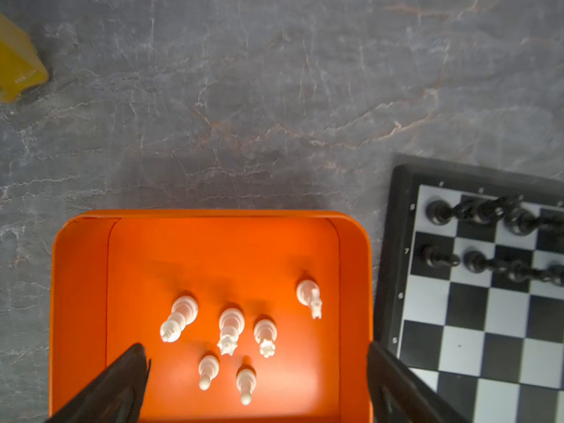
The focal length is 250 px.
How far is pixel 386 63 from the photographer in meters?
0.217

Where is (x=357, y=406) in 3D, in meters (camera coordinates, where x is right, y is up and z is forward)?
(0.048, -0.118, 0.164)

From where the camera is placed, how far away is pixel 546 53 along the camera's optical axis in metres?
0.235

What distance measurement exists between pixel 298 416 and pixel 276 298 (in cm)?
8.9

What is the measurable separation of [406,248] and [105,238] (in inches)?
9.07

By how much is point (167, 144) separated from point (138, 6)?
0.108 meters

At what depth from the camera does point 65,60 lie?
183 mm

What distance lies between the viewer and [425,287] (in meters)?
0.198

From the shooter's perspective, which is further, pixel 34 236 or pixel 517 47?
pixel 517 47

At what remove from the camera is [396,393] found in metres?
0.077

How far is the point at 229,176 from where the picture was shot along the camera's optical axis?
0.197m

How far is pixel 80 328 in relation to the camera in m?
0.147

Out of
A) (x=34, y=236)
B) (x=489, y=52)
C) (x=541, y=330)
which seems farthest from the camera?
(x=489, y=52)

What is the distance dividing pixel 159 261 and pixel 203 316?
0.054 m

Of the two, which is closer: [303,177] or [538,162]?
[303,177]

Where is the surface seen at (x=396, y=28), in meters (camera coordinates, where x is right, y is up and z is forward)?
(0.094, 0.144, 0.219)

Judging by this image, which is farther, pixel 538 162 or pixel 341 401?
pixel 538 162

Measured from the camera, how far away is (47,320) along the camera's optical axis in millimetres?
176

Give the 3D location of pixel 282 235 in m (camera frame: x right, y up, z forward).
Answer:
(-0.001, -0.018, 0.197)

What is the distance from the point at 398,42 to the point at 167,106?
0.652ft

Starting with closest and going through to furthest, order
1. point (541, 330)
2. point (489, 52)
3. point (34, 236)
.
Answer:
1. point (34, 236)
2. point (541, 330)
3. point (489, 52)

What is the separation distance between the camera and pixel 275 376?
0.194 metres
